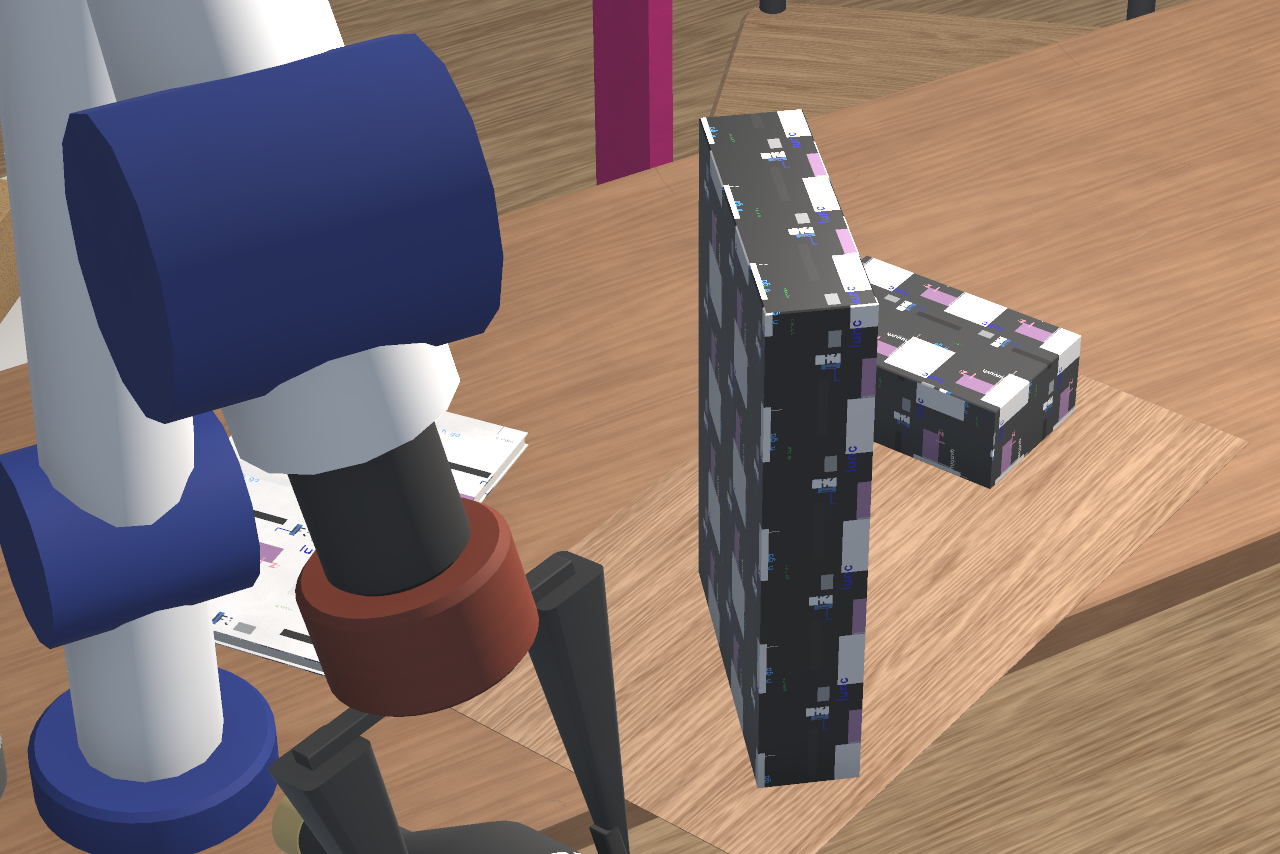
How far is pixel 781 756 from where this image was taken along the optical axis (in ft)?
5.528

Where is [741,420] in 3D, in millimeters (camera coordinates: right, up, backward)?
(53, 3, -1626)

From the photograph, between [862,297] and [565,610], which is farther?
[862,297]

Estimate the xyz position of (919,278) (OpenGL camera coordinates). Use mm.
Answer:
(178, 95, -2000)

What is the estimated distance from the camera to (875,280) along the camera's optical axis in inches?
78.69

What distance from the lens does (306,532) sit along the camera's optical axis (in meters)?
1.870

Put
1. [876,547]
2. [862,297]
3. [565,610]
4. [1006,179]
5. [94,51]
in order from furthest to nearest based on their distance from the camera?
[1006,179]
[876,547]
[862,297]
[94,51]
[565,610]

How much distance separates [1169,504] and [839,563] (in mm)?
361

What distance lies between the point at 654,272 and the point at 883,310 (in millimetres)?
208

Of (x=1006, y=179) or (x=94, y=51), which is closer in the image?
(x=94, y=51)

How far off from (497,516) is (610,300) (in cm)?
102.5

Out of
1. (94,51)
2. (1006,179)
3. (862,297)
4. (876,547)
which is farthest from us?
(1006,179)

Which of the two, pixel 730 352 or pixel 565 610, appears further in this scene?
pixel 730 352

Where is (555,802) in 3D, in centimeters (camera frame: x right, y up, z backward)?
(-4.5, -20.2, -169.0)

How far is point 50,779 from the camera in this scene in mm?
1657

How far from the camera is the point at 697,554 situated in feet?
6.118

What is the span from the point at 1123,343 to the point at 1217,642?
117.1 cm

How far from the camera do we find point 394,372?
994 millimetres

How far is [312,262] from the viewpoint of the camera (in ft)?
3.128

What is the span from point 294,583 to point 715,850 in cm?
115.6

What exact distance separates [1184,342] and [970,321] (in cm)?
17.1

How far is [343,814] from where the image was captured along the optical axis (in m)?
1.060

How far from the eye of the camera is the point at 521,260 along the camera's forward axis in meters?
2.132
